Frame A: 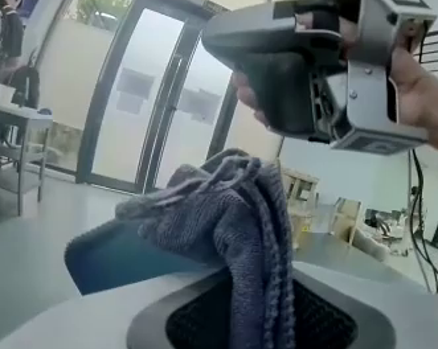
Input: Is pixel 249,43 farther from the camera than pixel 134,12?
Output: No.
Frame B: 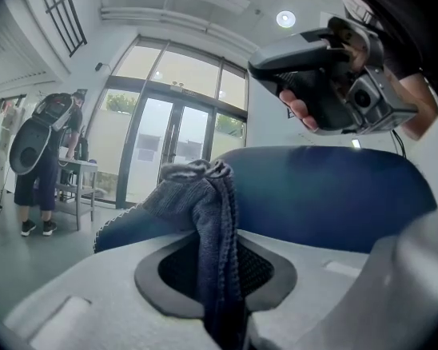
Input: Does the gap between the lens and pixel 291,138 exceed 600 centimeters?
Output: No.
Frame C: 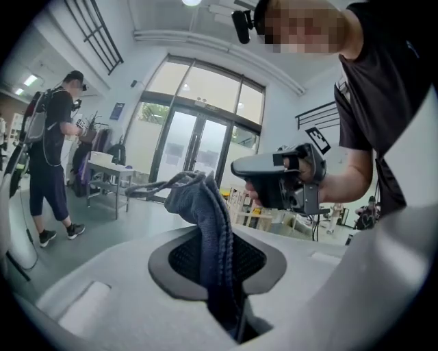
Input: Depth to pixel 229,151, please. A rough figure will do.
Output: About 271 centimeters.
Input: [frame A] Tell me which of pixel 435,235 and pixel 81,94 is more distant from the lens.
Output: Pixel 435,235.
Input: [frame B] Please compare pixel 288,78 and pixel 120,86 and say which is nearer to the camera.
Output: Pixel 288,78.
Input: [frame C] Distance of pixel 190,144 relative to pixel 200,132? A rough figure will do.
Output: About 40 centimeters.
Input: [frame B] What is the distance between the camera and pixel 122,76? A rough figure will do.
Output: About 174 centimeters.
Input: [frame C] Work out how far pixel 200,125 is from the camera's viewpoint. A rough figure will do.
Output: About 246 centimeters.
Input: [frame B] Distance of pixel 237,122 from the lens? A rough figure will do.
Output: About 297 centimeters.
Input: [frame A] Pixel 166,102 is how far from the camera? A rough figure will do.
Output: About 244 centimeters.
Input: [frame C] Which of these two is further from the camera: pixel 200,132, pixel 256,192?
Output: Pixel 200,132.
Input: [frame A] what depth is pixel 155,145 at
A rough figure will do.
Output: About 252 centimeters.
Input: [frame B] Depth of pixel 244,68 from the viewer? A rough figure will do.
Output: About 312 centimeters.
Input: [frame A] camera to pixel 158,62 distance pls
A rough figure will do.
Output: About 232 centimeters.
